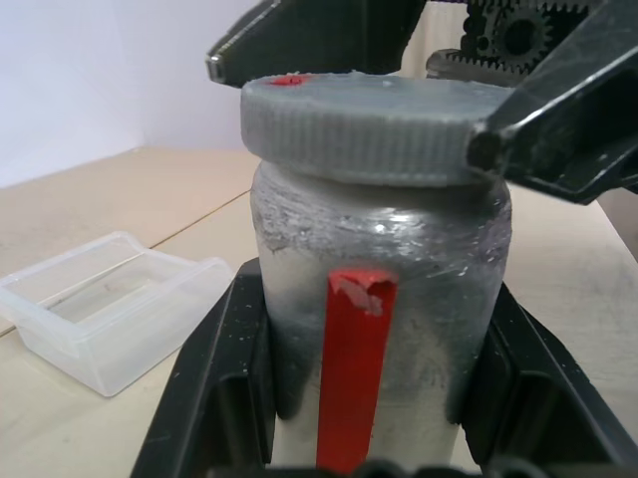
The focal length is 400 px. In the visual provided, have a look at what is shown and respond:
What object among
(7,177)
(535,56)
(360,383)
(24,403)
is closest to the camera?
(360,383)

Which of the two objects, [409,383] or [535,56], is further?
[535,56]

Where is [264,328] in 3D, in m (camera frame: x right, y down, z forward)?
(-0.010, 0.015, 0.067)

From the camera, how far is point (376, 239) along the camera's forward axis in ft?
0.18

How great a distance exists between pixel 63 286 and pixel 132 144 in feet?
2.10

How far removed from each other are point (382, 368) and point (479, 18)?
0.297 ft

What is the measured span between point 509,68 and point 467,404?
81mm

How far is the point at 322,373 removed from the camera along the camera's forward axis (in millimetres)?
62

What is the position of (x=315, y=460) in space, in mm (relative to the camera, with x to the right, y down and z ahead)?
(-1, 42, 73)

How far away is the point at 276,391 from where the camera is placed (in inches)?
2.87

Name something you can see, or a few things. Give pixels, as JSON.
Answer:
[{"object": "box", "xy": [109, 309]}]

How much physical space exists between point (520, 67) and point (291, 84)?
6.4 centimetres

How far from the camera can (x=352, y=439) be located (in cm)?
6.7

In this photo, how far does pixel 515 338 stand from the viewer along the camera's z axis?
6.4 cm

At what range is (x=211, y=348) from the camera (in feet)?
0.20

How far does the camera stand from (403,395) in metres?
0.06

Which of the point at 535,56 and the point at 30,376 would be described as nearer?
the point at 535,56

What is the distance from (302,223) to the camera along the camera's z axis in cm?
5.7
